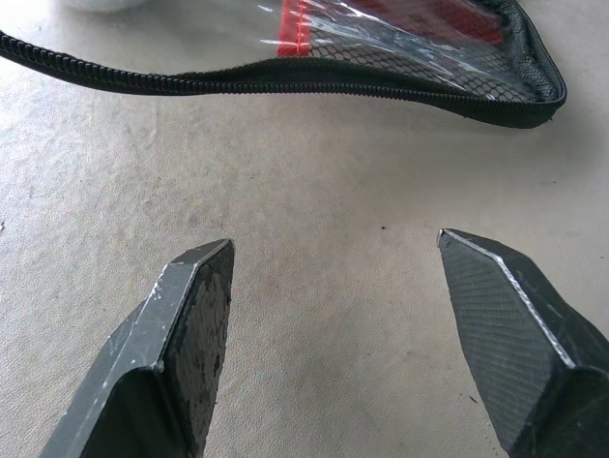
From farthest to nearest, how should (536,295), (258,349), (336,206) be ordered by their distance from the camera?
1. (336,206)
2. (258,349)
3. (536,295)

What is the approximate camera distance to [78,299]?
0.11 m

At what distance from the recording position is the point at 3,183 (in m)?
0.13

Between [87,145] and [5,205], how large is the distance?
0.03 meters

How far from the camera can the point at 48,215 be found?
12.5 centimetres

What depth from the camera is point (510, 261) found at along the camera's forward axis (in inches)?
2.85

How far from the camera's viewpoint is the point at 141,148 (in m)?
0.14

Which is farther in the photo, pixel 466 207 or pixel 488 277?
pixel 466 207

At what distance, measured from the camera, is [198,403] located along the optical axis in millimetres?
69

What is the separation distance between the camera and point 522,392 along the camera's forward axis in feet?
0.21

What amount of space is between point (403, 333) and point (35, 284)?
116 millimetres

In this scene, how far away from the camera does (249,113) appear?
156 millimetres

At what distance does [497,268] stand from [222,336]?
0.198ft

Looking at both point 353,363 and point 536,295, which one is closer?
point 536,295

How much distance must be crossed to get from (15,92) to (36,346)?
4.03 inches

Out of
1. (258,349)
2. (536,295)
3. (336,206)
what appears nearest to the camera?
(536,295)

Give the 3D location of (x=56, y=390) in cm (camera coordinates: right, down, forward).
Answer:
(-6.7, 4.4, 10.1)

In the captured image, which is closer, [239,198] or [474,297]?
[474,297]

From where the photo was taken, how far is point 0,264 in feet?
0.38

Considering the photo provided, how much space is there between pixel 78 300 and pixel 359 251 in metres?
0.09

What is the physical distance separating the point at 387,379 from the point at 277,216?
2.59 inches

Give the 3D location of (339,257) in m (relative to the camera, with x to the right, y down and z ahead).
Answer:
(0.013, 0.010, 0.135)

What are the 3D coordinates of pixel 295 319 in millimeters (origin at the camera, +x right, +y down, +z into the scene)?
(-3, 29, 122)
